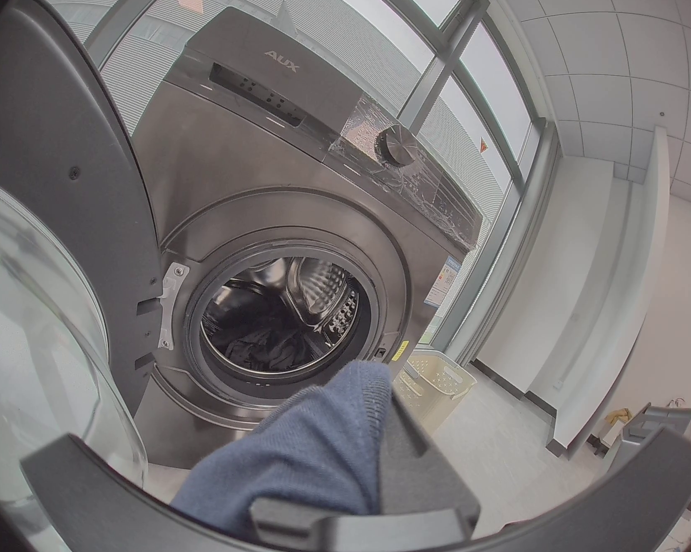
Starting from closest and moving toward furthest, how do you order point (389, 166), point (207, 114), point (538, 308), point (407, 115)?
point (207, 114) < point (389, 166) < point (407, 115) < point (538, 308)

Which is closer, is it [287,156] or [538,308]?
[287,156]

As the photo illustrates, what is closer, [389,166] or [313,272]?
[389,166]

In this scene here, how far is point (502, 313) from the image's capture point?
2.029 metres

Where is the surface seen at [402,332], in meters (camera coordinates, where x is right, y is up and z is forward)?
(0.118, -0.120, 0.441)

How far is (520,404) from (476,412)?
3.215 ft

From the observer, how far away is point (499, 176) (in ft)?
5.318

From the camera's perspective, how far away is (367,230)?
1.037ft

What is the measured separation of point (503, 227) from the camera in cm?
176.6

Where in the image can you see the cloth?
[311, 452]

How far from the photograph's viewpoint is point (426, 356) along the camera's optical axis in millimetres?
932

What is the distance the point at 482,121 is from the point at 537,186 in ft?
3.333

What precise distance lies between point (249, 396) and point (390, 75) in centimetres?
150.9

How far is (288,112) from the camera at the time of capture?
0.203 meters

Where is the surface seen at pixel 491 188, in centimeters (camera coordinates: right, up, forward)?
(133.2, 80.1, 162.7)

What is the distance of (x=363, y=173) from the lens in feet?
0.877

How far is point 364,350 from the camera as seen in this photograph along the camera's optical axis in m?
0.413

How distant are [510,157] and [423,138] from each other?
3.960 feet
